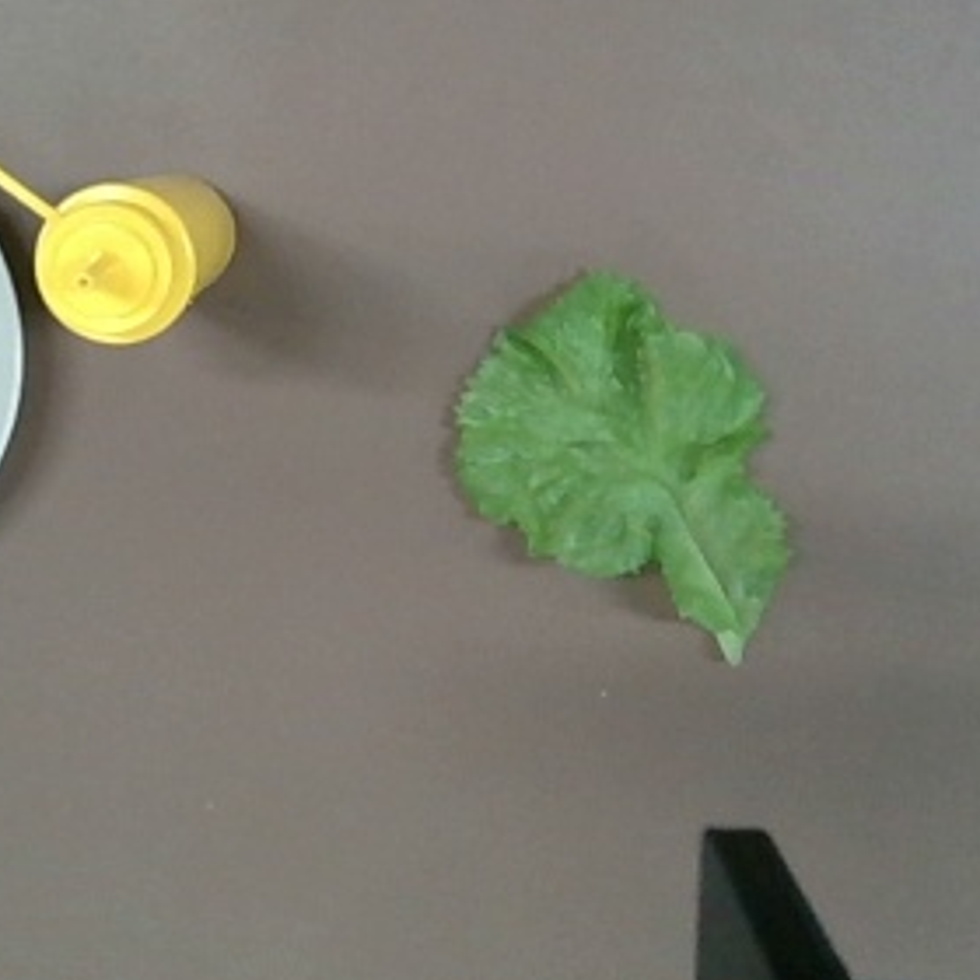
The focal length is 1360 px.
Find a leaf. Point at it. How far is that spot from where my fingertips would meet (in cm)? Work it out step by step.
Where the fingertips would meet: at (314, 859), depth ≈ 16.4 cm
Leaf: at (610, 421), depth ≈ 54.6 cm
Ahead = object depth - fingertip depth = 54.6 - 16.4 = 38.2 cm
Right of the fingertips ≈ 9.4 cm
Down from the fingertips ≈ -3.7 cm
Distance = √(ahead² + right² + down²) = √(38.2² + 9.4² + (-3.7)²) = 39.5 cm
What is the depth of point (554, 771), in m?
0.580
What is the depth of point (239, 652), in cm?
56.8
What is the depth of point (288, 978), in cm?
59.1
